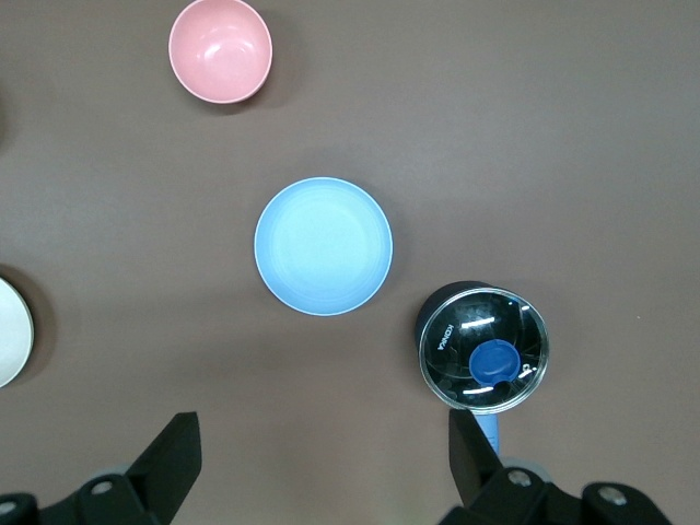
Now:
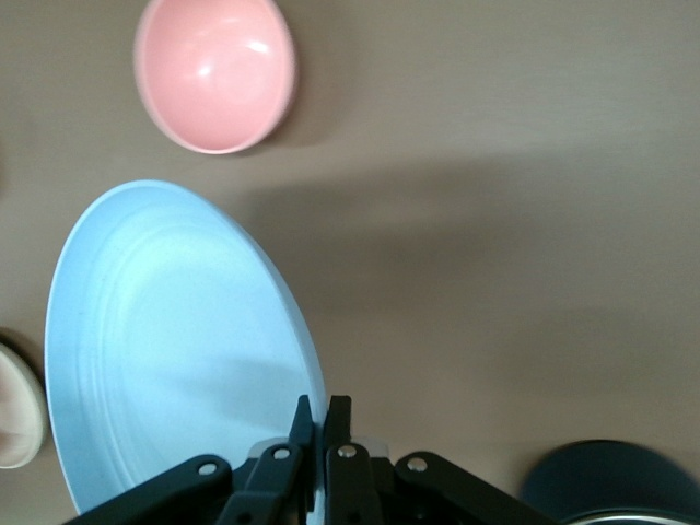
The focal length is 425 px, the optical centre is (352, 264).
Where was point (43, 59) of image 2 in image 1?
[68, 39]
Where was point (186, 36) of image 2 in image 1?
[201, 32]
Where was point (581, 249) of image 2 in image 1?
[435, 170]
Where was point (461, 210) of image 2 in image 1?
[369, 148]
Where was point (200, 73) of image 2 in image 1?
[205, 56]
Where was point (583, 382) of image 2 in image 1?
[442, 250]
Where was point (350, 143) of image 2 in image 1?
[302, 108]
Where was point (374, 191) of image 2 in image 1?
[317, 137]
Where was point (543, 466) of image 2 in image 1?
[424, 308]
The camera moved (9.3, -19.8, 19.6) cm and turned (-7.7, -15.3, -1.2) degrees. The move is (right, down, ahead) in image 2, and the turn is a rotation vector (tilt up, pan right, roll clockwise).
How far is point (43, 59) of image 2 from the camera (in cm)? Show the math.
In image 1: (68, 39)
Lens distortion: small
With the camera's turn undone = (68, 39) rotated by (7.7, 15.3, 1.2) degrees = (200, -9)
Disparity in x = 200 - 43 = 157 px
Pixels from centre = 200 - 352 = -152 px
Depth = (focal length · move right - pixels from centre · move ahead) / disparity = (425 · 9.3 - (-152) · 19.6) / 157 = (3952.5 - (-2979.2)) / 157 = 6931.7 / 157 = 44.2 cm
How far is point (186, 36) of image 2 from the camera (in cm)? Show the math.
In image 1: (201, 32)
Lens distortion: small
With the camera's turn undone = (201, 32) rotated by (7.7, 15.3, 1.2) degrees = (319, -34)
Disparity in x = 319 - 186 = 133 px
Pixels from centre = 319 - 352 = -33 px
Depth = (focal length · move right - pixels from centre · move ahead) / disparity = (425 · 9.3 - (-33) · 19.6) / 133 = (3952.5 - (-646.8)) / 133 = 4599.3 / 133 = 34.6 cm
